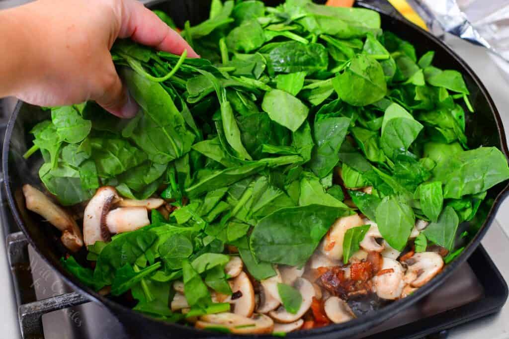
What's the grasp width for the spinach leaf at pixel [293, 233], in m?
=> 0.036 meters
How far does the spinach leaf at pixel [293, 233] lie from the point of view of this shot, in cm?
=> 43.4 centimeters
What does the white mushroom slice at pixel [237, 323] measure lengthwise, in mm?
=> 43 millimeters
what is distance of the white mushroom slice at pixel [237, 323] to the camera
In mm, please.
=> 402 millimeters
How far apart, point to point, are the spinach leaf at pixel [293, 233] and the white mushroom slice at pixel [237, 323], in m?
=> 0.067 meters
